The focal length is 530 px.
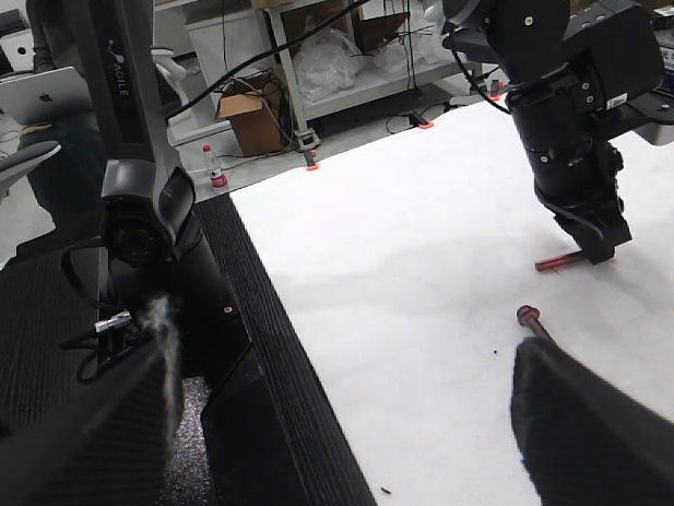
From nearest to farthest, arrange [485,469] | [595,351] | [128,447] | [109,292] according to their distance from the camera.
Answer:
[128,447], [485,469], [595,351], [109,292]

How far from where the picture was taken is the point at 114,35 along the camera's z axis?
380 millimetres

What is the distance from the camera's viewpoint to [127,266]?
20.74 inches

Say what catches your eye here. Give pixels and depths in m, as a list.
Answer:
- black mat (285, 355): 0.516 m

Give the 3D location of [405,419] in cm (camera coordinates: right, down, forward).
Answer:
(5.5, 13.3, 44.1)

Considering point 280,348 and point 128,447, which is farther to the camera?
point 280,348

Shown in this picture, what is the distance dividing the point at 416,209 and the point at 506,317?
226 millimetres

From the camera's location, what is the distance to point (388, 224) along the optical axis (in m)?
0.677

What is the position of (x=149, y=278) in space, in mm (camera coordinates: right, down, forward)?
(-175, 23, 511)

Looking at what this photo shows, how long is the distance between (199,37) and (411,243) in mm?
2870

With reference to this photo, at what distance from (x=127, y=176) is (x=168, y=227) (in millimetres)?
57

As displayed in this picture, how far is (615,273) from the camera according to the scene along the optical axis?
1.734ft

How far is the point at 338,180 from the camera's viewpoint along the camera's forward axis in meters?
0.800

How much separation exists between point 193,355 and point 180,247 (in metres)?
0.107

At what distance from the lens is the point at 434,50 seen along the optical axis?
2.991 metres

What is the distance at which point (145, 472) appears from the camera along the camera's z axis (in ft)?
0.304

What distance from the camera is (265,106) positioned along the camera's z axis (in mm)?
2636

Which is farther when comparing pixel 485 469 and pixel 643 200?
pixel 643 200
